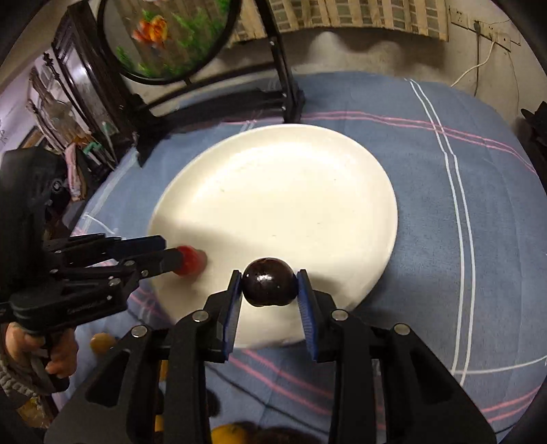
pixel [149, 314] range from camera - 19.2 centimeters.
pixel [321, 397]-pixel [179, 220] closer to camera - Pixel [321, 397].
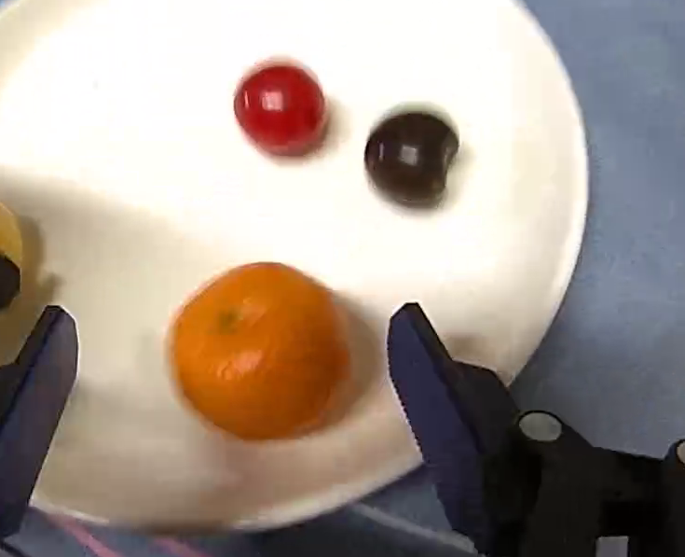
pixel [525, 292] range from camera - 15.0 centimeters.
pixel [425, 540]-pixel [463, 485] closer to camera - Pixel [463, 485].
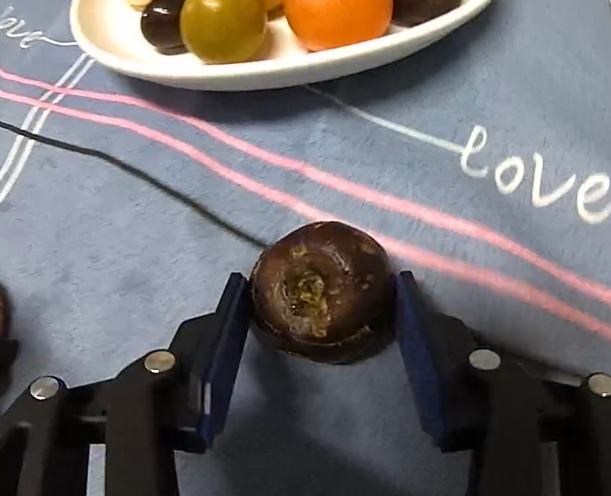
pixel [231, 319] range from camera - 10.1 centimeters.
pixel [52, 44]-pixel [228, 191] closer to camera - Pixel [228, 191].
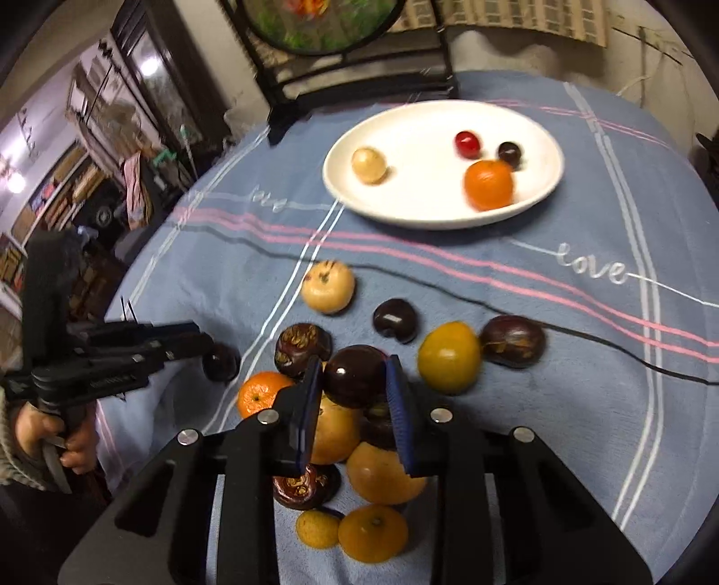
pixel [196, 204] range from camera - 40.9 centimeters.
pixel [474, 404]-pixel [154, 210] closer to camera - Pixel [474, 404].
